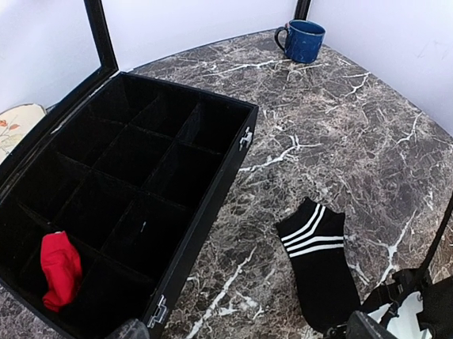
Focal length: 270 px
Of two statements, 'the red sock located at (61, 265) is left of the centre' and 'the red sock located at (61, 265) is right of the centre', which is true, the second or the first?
The first.

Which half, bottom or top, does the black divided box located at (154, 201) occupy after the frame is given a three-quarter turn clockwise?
Bottom.

